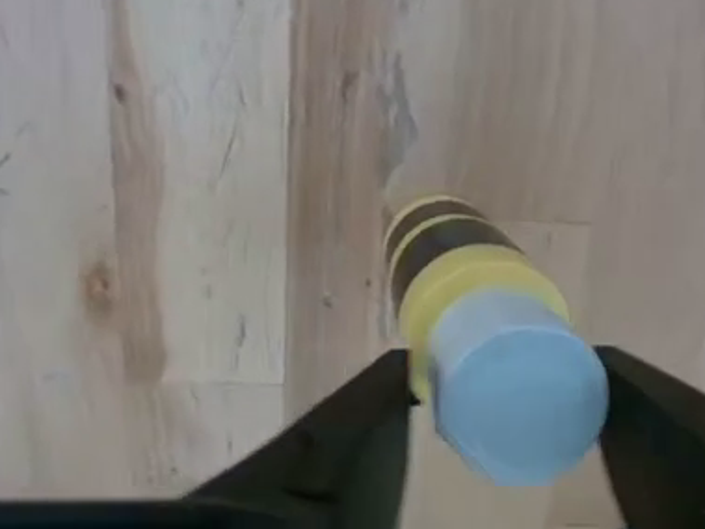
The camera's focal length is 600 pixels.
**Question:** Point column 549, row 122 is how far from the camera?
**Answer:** roughly 173 millimetres

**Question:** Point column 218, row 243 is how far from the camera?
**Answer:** roughly 185 millimetres

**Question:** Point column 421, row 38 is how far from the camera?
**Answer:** roughly 167 millimetres

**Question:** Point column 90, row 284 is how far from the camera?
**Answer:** roughly 189 millimetres

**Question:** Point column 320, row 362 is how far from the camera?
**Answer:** roughly 196 millimetres

